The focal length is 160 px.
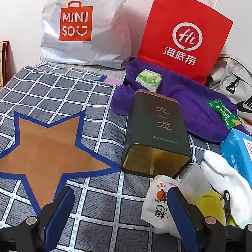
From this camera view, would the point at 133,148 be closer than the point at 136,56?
Yes

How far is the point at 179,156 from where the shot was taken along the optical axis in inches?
6.86

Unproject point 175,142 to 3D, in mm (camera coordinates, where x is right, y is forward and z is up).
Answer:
(59, 181, -19)

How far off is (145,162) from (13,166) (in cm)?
17.6

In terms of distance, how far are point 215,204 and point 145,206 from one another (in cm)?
8.2

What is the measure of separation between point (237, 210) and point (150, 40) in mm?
433

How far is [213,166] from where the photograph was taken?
202mm

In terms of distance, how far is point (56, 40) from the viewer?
0.332 meters

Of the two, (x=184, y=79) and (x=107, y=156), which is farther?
(x=184, y=79)

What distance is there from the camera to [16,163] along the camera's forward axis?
6.70 inches

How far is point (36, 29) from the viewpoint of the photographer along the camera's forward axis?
1.506ft

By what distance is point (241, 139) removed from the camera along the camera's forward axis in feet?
0.815

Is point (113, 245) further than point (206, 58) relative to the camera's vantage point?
No

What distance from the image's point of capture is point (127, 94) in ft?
0.902

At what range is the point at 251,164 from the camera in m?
0.207

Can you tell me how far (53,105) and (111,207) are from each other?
20.5cm

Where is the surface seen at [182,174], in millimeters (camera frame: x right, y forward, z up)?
(88, 226, -73)
